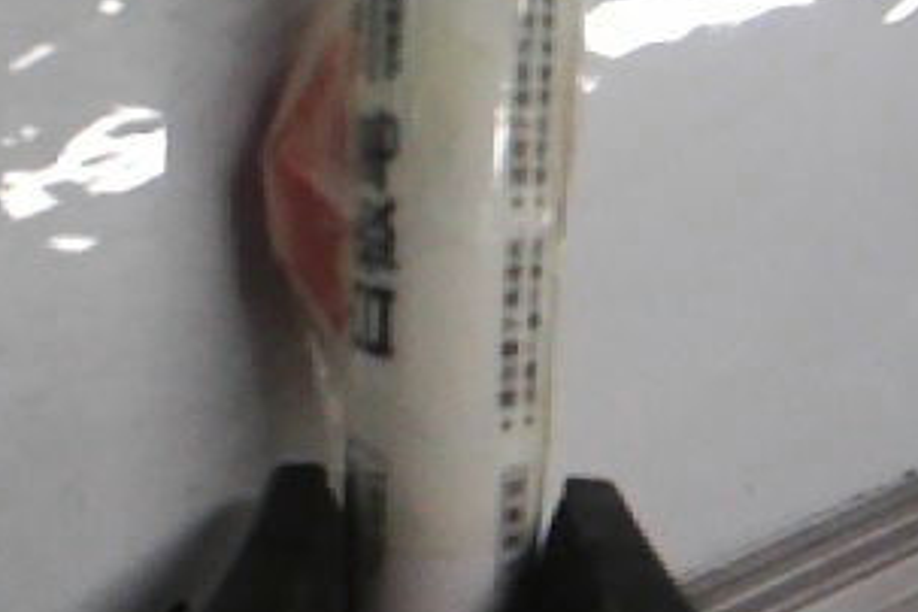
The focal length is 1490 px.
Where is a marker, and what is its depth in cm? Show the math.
Position in the image: (468, 16)
Edges: (356, 213), (562, 218)
Apparent span = √((562 − 356)² + (218 − 213)²) = 206 px
Real span ≈ 1.4 cm
Depth = focal length × real span ÷ apparent span = 1490 × 1.4 ÷ 206 = 10.1 cm
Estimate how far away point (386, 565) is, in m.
0.103
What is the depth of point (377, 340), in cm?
10.2
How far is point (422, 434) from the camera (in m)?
0.101
